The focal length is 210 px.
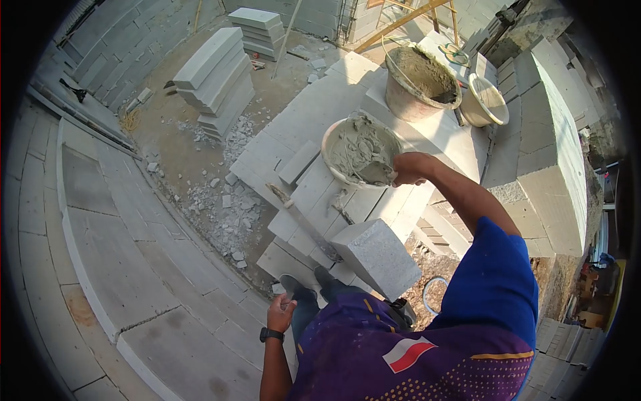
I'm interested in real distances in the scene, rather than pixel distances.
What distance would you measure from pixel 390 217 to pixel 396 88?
20.06 inches

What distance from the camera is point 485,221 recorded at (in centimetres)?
24.4

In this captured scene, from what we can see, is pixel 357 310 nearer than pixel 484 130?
Yes

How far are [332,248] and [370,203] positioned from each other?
0.24 meters

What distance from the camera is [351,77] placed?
5.259 ft

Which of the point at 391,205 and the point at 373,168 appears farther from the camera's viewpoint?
the point at 391,205

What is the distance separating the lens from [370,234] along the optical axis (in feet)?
1.38

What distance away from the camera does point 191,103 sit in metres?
1.12

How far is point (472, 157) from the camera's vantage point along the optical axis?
2.219 feet

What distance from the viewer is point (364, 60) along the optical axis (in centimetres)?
164.8

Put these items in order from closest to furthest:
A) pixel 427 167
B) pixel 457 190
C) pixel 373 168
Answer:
pixel 457 190 → pixel 427 167 → pixel 373 168

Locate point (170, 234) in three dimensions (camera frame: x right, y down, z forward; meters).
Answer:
(-0.989, 0.197, 1.075)

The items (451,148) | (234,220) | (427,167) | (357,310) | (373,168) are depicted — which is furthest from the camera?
(234,220)

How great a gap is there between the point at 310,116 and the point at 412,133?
102.4cm

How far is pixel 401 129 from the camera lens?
729mm

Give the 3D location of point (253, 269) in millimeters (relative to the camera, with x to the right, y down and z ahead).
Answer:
(-531, 512, 1507)

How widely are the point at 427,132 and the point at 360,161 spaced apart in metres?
0.30

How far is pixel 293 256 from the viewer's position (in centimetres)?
134.2

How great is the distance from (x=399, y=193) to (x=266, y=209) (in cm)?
107.5

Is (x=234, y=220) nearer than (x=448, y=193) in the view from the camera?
No

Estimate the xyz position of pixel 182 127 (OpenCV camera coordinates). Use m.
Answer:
(-1.421, -0.789, 1.639)

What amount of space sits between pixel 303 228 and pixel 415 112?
1.966 feet

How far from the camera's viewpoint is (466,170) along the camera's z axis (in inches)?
26.34
